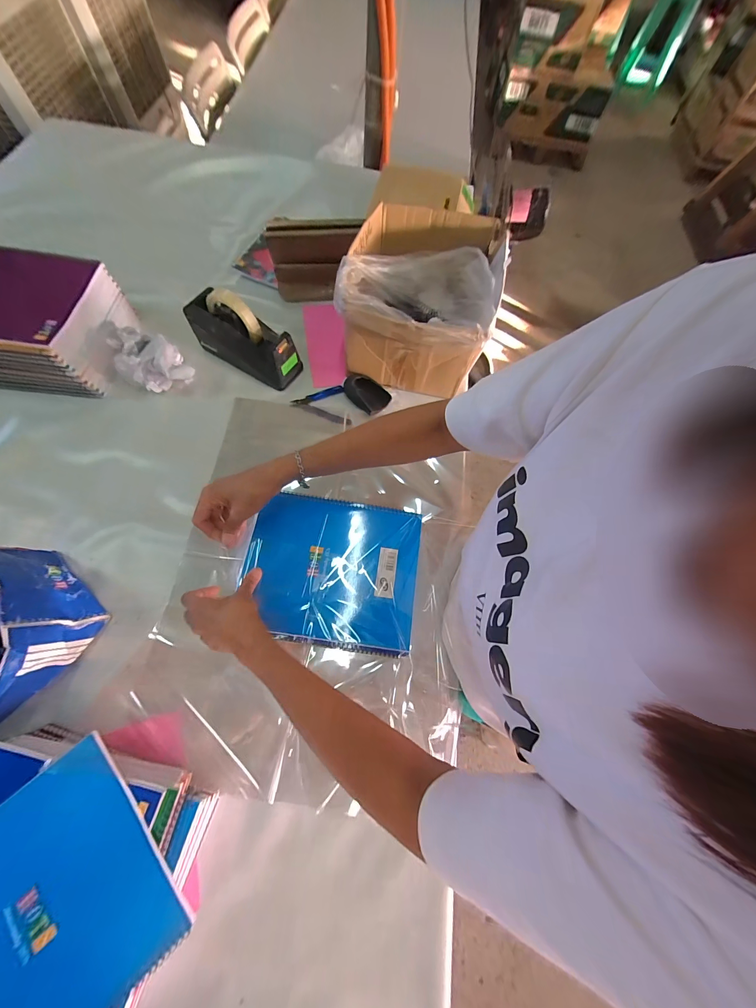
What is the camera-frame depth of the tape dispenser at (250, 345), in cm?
61.6
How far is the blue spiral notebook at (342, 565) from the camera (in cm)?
46.9
